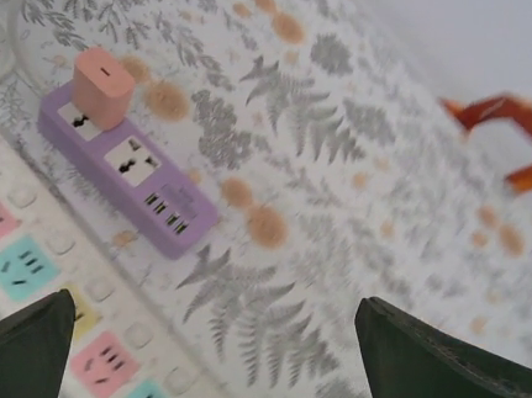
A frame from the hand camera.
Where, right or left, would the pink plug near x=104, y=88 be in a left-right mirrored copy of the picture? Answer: Right.
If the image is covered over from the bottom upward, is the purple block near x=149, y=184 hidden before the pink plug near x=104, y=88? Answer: Yes.
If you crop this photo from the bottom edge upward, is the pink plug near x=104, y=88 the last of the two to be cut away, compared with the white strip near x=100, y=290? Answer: Yes.
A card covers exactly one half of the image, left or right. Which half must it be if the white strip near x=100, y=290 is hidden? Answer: Left.
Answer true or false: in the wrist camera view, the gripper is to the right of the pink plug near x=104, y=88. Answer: True.
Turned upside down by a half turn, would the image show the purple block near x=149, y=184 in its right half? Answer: Yes.
